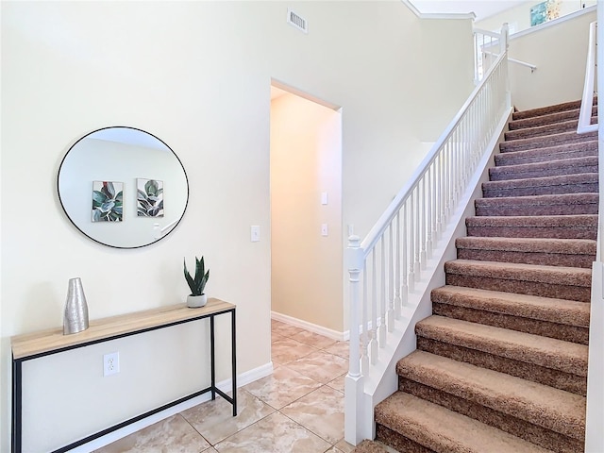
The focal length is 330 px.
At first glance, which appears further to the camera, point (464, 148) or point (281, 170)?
point (281, 170)

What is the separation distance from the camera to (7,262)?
1486 millimetres

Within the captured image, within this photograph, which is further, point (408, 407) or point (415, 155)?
point (415, 155)

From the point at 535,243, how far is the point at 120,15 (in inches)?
117

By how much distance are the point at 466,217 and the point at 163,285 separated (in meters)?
2.42

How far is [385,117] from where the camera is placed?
11.9 feet

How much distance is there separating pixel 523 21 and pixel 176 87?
6435 mm

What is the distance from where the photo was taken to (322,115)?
333 centimetres

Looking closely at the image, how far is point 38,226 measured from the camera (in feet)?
5.14

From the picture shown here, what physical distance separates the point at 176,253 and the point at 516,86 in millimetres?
5841

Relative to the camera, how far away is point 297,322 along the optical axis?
3.70m

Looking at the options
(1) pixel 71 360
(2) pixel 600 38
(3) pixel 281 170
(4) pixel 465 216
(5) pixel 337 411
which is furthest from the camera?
(3) pixel 281 170

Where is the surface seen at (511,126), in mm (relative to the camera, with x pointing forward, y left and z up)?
(4027, -2577, 1228)

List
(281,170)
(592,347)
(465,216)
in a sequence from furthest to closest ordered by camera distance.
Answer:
(281,170), (465,216), (592,347)

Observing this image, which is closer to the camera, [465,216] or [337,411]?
[337,411]

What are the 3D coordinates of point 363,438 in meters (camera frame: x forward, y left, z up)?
(1.74, -0.33, -1.13)

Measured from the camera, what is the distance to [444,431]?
1.53m

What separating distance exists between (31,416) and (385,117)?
3.69m

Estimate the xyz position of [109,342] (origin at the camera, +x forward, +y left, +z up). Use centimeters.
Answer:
(181, 107, -64)

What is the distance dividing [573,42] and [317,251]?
16.3ft

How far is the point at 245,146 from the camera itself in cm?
239

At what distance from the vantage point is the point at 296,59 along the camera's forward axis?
272 cm

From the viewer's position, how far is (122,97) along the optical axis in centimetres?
182
